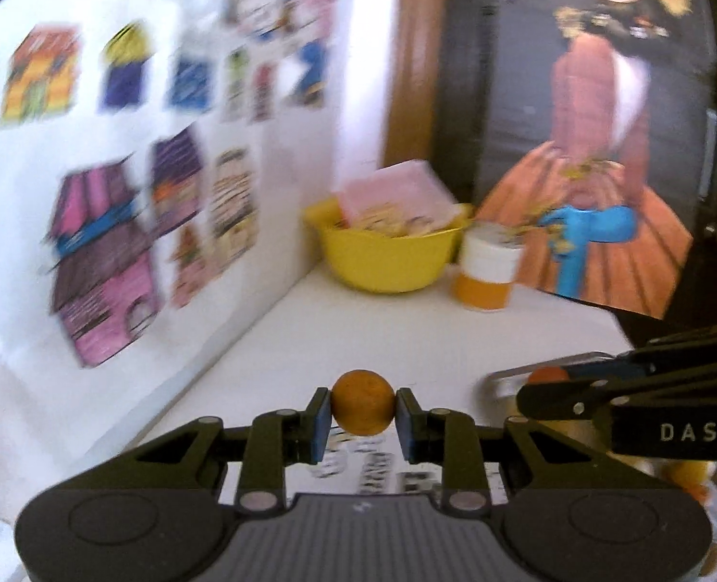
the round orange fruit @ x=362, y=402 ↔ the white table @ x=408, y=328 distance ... 256 mm
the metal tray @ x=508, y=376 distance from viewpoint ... 307 mm
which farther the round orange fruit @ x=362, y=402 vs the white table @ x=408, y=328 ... the white table
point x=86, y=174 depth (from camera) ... 138 mm
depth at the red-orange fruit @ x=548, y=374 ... 157 mm
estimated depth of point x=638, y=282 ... 692 mm
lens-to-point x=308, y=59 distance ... 365 mm
